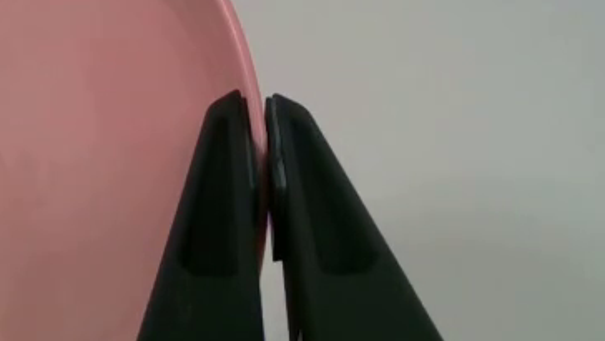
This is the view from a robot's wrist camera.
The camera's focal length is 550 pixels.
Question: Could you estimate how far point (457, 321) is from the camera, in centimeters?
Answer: 36.1 cm.

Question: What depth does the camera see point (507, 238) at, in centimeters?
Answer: 38.3 cm.

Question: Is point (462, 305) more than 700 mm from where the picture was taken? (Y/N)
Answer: N.

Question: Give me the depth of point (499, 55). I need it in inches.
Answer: 17.9 in.

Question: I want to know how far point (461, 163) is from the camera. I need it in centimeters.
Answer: 41.3 cm.

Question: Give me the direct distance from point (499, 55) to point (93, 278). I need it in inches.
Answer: 15.3 in.

